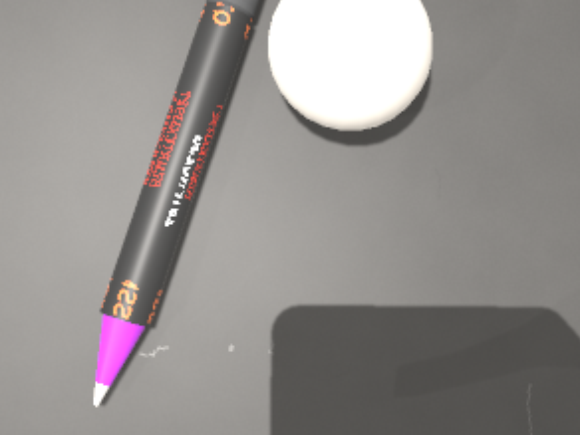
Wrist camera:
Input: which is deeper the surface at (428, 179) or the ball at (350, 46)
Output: surface at (428, 179)
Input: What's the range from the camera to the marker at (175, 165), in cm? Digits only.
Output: 20.4
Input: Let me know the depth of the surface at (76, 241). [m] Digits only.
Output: 0.214
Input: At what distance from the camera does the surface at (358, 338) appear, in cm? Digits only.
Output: 21.6
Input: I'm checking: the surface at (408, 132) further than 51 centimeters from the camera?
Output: No.
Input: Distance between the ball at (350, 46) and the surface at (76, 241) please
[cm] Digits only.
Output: 8.7
